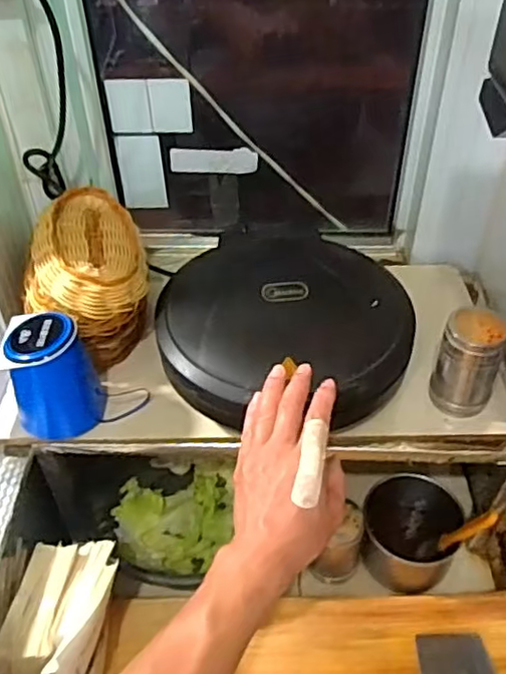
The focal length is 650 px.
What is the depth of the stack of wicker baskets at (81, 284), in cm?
77.7
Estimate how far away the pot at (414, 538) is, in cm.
84.7
